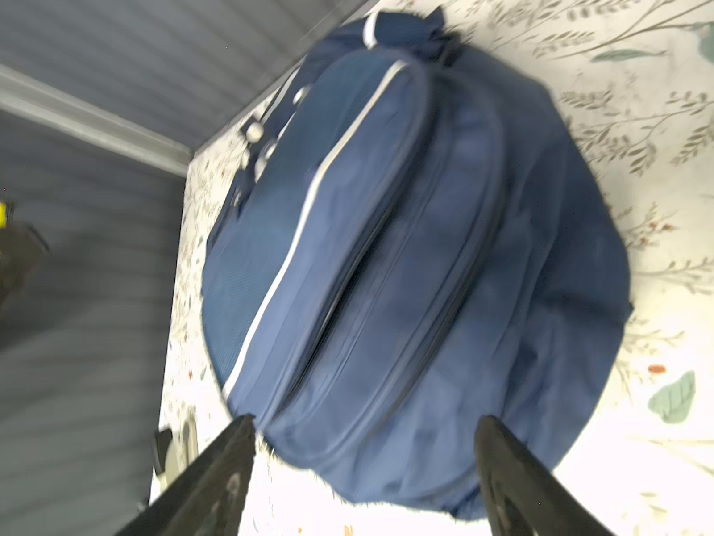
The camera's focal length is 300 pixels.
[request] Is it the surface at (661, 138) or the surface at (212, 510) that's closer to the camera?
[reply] surface at (212, 510)
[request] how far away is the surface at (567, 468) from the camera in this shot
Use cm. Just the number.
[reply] 20.3
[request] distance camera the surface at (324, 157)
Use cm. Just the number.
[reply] 19.0
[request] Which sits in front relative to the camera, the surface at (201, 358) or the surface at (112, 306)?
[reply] surface at (201, 358)
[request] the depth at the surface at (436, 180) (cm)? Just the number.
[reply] 14.1
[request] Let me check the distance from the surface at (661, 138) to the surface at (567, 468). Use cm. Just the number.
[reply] 21.8
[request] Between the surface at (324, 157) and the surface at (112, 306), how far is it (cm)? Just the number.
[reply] 68.4
